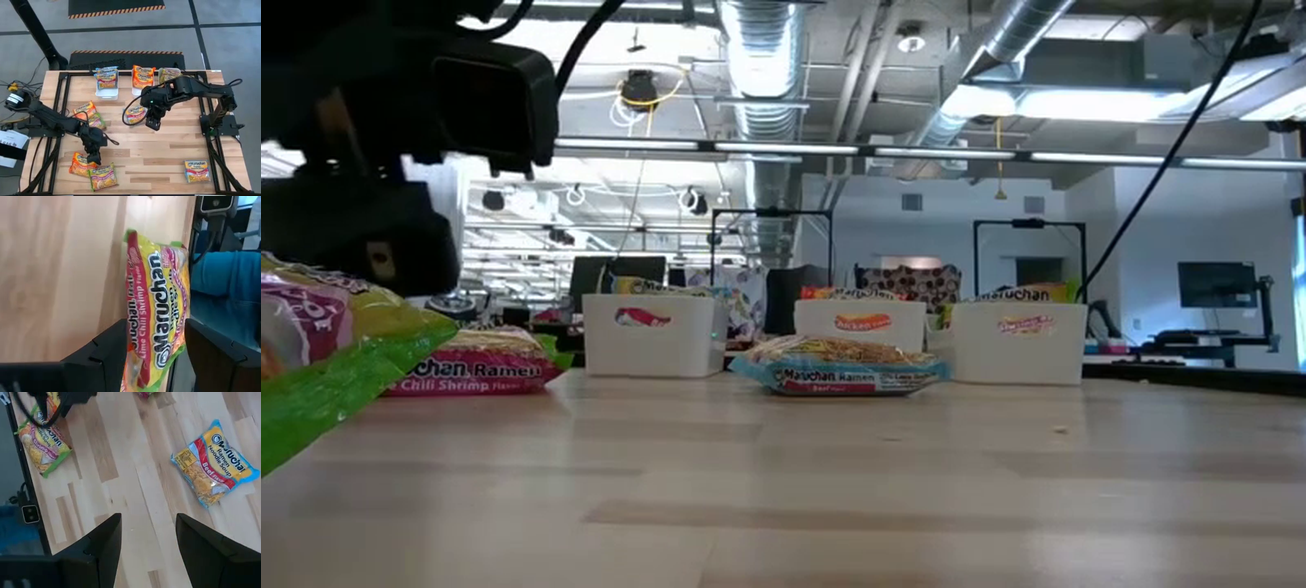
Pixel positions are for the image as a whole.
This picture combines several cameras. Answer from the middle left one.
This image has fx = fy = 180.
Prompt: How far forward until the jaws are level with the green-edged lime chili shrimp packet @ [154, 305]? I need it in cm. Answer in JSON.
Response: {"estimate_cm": 3.3}

